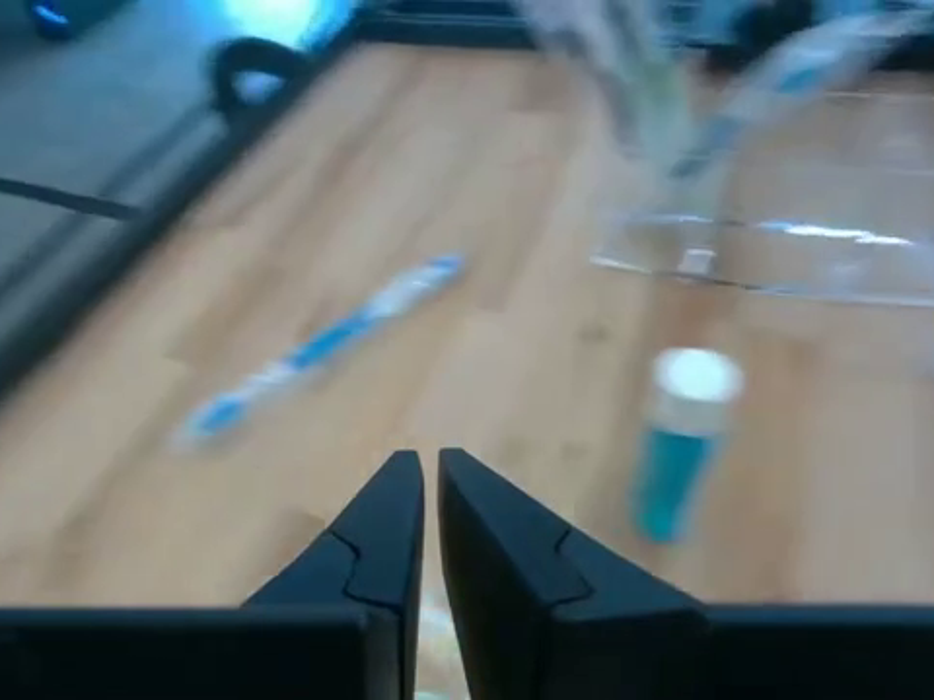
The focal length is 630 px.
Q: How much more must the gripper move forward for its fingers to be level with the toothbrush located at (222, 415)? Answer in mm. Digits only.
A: 201
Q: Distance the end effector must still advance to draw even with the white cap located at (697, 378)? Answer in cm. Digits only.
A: 9.3
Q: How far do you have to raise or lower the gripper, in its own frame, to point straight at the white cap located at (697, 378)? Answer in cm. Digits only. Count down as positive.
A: 2.1
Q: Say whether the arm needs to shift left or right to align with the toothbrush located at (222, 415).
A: left
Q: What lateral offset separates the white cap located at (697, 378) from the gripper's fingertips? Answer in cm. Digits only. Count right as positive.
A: 9.4
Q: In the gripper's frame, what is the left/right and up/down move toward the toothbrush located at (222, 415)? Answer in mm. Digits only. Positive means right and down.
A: -90, 86
